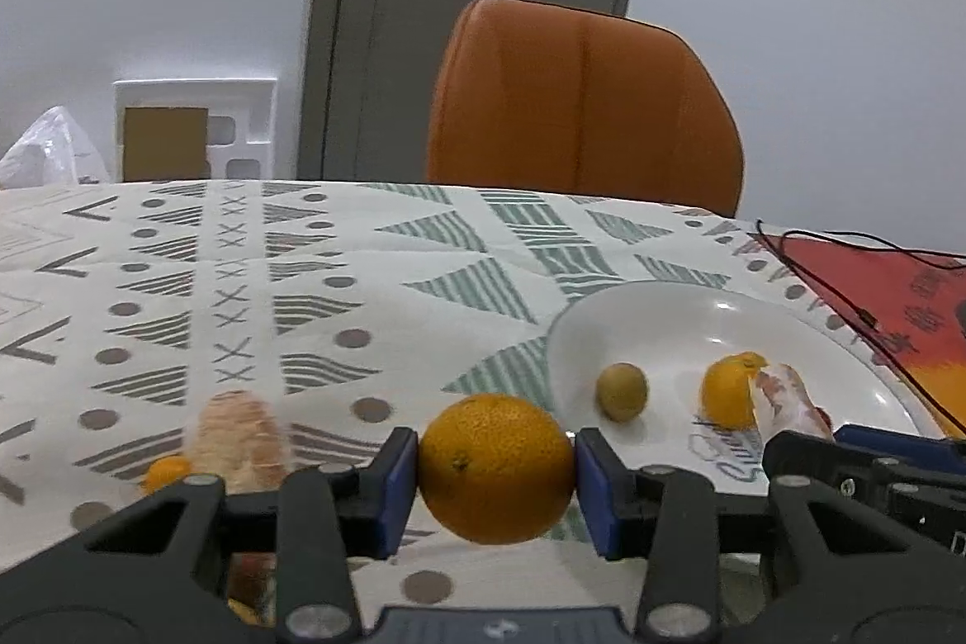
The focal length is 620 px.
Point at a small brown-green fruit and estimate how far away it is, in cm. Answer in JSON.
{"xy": [622, 391], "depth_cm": 27.9}
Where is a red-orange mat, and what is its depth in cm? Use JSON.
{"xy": [911, 315], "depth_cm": 49.6}
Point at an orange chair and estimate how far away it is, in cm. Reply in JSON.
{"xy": [581, 109], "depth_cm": 79.0}
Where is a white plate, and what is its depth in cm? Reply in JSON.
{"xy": [672, 324], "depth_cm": 33.4}
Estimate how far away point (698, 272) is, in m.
0.45
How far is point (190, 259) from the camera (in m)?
0.34
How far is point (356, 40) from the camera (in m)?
1.49
